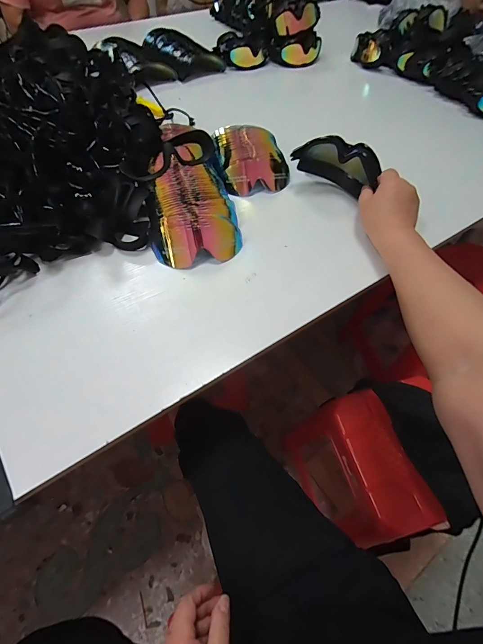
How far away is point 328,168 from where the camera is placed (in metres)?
0.531

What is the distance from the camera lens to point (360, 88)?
88.7cm

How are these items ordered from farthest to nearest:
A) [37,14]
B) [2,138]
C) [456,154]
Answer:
[37,14]
[456,154]
[2,138]

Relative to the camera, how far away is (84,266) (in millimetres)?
456

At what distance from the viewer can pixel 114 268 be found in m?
0.457

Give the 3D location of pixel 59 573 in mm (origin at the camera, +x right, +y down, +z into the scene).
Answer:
(-494, 683, 864)

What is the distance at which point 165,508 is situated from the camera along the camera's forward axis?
3.093 ft

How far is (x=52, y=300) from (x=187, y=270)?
0.182m

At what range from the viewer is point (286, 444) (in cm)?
100.4

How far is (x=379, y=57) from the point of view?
82.9cm

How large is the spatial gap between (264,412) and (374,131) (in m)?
0.931

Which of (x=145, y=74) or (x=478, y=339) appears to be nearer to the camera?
(x=478, y=339)

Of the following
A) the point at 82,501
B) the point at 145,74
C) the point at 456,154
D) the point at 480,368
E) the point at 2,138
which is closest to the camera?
the point at 480,368

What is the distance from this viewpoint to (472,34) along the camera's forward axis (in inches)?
36.21

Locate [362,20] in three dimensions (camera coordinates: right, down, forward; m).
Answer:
(0.465, -1.160, 1.227)

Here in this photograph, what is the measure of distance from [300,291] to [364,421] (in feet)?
1.268

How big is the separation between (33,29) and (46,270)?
0.620m

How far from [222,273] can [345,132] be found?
825 millimetres

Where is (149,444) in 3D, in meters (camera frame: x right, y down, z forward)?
(-0.297, 0.394, 1.027)

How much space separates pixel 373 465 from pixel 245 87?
0.979 meters

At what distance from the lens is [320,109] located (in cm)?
96.9

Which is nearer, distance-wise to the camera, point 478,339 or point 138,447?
point 478,339

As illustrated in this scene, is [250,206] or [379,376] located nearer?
[250,206]
